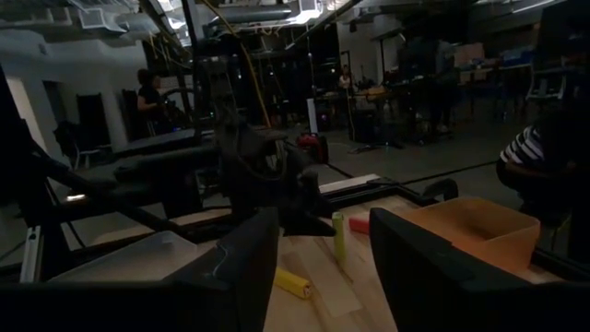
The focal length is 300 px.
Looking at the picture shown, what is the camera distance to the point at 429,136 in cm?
437.0

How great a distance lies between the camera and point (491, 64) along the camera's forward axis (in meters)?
4.39

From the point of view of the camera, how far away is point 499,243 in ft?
1.22

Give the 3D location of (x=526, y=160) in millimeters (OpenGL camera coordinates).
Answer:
(1258, 39, -1622)

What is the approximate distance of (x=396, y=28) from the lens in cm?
512.5

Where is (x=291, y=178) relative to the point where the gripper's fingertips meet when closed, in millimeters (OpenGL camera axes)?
(-20, 0, -371)

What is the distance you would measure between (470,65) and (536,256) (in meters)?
5.01

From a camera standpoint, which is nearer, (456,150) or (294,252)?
(294,252)

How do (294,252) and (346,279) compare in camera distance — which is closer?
(346,279)

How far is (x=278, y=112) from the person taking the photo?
5.14 m

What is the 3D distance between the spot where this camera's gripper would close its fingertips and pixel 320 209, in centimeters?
41.5

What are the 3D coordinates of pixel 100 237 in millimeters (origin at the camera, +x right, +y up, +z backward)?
(-462, -165, -692)

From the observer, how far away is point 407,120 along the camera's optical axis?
4.45 meters

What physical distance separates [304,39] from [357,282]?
208.83 inches

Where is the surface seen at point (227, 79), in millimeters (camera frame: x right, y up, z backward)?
(-139, 172, -590)

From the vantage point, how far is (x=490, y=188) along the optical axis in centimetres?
261.7

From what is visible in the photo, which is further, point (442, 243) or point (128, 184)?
point (128, 184)

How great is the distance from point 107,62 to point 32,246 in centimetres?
492.4

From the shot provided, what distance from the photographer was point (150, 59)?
15.467 ft

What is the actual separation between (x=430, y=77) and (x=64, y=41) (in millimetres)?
5213

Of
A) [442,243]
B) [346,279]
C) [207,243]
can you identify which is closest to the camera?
[442,243]

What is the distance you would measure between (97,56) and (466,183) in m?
5.14

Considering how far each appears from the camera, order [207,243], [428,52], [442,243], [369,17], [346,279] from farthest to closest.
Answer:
[369,17] → [428,52] → [207,243] → [346,279] → [442,243]

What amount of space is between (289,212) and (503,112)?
5.15 metres

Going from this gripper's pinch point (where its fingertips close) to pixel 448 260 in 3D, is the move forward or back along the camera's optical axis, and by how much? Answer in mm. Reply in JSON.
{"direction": "back", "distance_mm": 43}

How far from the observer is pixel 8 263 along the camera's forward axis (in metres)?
0.59

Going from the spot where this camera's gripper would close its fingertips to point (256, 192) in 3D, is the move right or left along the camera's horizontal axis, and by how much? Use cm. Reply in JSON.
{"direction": "left", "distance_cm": 7.4}
